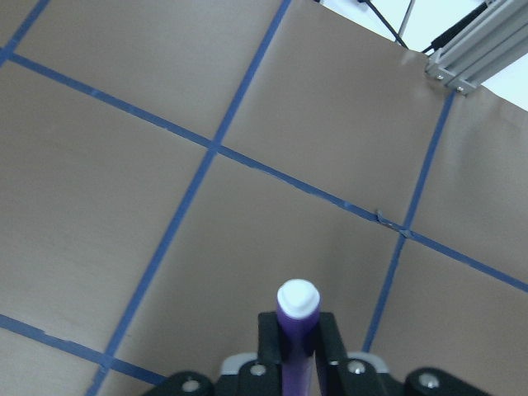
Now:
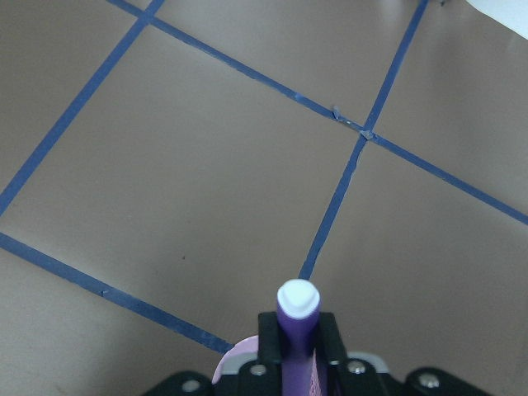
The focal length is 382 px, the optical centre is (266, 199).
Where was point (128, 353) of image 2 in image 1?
out of view
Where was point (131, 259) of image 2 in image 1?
hidden
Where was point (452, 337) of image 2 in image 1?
out of view
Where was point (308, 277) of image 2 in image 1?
hidden
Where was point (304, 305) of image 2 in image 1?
moved
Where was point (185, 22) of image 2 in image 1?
[247, 147]
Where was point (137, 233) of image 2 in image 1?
hidden
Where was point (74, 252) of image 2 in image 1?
hidden
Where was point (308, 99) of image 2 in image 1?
[356, 206]
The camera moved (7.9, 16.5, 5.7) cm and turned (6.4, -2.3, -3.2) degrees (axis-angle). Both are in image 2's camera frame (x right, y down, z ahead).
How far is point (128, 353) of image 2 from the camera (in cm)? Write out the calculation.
Match in image 1: out of view, so can't triangulate
Depth ≈ 28.8 cm
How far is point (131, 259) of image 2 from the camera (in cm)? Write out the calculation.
Match in image 1: hidden, so can't triangulate
Depth ≈ 30.8 cm
